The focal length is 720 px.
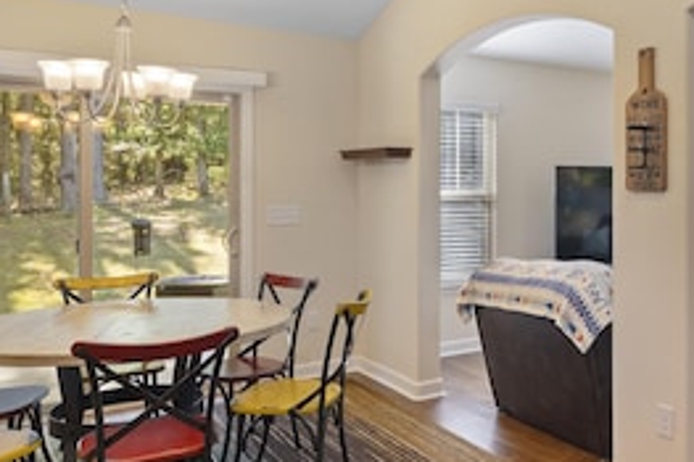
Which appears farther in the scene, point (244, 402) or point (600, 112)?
point (600, 112)

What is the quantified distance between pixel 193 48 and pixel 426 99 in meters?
1.56

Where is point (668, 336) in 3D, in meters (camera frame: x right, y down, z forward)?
(1.34, 0.45, 2.79)

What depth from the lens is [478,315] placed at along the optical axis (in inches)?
173

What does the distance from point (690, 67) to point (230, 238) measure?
137 inches

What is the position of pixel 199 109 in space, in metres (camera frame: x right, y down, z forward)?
(-0.92, -0.84, 5.29)

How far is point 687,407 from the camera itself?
2.73 m

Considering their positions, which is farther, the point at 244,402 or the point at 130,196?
the point at 130,196

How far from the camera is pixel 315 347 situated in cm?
555

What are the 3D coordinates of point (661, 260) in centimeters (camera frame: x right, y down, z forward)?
(132, 13, 281)

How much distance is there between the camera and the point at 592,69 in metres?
6.66

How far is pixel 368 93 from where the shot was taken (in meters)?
5.42

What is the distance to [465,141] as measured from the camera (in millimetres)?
6214

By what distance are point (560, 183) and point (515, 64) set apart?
1.16 m

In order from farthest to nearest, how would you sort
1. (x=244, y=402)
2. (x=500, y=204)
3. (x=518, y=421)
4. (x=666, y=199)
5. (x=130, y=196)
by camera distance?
(x=500, y=204) → (x=130, y=196) → (x=518, y=421) → (x=244, y=402) → (x=666, y=199)

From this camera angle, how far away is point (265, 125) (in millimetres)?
5299

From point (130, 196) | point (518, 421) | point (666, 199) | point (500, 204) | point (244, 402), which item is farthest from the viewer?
point (500, 204)

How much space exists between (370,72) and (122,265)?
209cm

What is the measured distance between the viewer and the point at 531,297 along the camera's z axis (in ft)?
12.6

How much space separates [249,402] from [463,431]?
136cm

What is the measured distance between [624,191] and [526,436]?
5.45 ft

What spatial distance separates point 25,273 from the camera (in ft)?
16.3
